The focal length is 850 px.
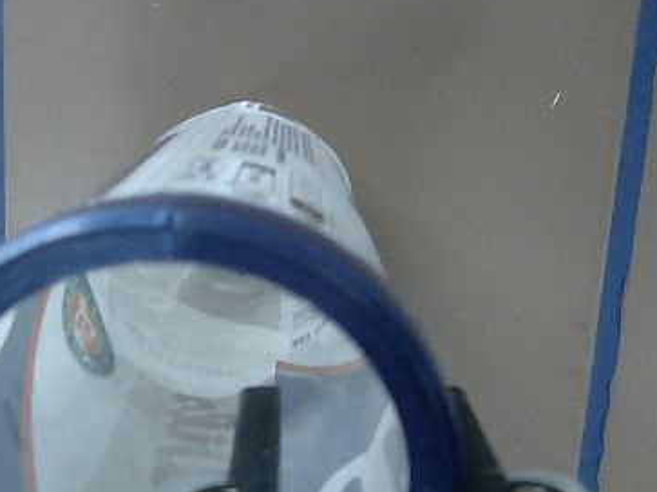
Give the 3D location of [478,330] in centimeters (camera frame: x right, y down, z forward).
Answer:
(5.9, 3.3, 33.5)

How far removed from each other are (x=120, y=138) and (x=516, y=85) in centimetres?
14.9

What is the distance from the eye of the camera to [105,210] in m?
0.12

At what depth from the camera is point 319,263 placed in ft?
0.40

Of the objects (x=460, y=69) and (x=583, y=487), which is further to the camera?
(x=583, y=487)

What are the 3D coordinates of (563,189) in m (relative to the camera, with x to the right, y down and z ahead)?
(0.089, -0.022, 0.326)

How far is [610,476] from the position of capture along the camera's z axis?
0.35m

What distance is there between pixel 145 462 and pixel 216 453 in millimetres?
16

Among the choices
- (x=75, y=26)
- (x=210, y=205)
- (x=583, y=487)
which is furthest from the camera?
(x=583, y=487)

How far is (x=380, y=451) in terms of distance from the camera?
0.16 meters

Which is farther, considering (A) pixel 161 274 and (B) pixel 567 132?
(B) pixel 567 132

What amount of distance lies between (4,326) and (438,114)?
0.650 feet

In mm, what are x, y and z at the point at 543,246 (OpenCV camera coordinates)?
(83, 0, 330)

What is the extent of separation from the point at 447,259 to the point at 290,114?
0.08m

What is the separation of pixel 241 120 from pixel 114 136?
55mm

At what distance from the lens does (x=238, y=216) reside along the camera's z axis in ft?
0.40

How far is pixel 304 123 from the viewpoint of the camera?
12.38 inches

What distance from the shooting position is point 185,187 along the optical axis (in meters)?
0.16

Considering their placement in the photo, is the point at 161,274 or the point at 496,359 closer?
the point at 161,274

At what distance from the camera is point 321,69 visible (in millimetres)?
312

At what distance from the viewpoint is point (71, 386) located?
0.18 m

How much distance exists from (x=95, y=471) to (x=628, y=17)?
0.25 metres

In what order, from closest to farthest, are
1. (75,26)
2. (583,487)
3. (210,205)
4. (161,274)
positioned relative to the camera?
(210,205) < (161,274) < (75,26) < (583,487)
